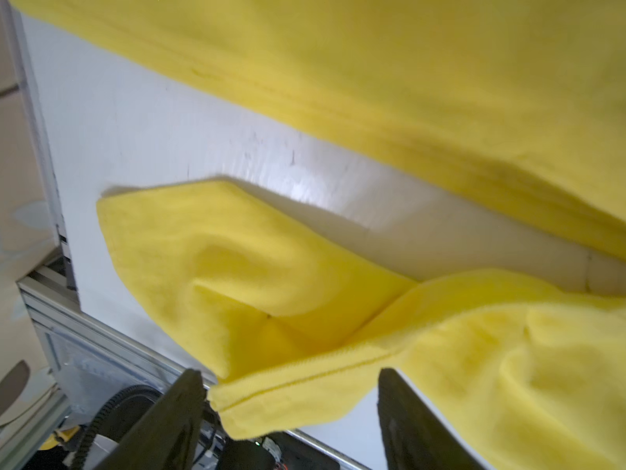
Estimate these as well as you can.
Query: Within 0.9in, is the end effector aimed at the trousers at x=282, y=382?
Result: No
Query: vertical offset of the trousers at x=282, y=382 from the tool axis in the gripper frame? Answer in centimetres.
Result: It's 4cm down.
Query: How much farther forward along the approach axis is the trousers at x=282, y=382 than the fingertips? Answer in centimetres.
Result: 3cm ahead.
